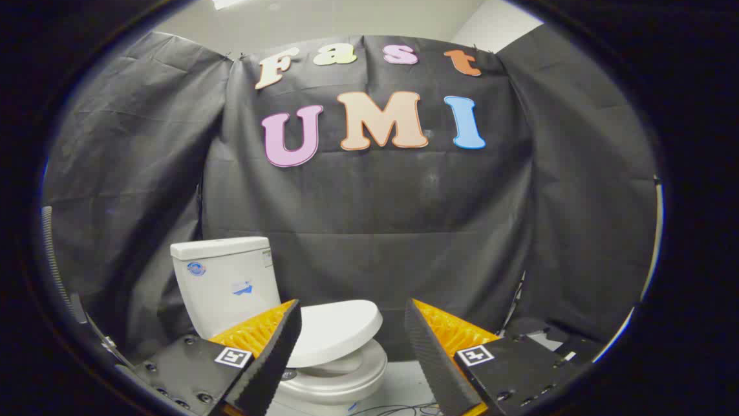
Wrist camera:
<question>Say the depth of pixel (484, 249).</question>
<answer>about 772 millimetres</answer>
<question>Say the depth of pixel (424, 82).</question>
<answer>about 782 millimetres</answer>
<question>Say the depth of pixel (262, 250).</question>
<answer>about 621 millimetres</answer>
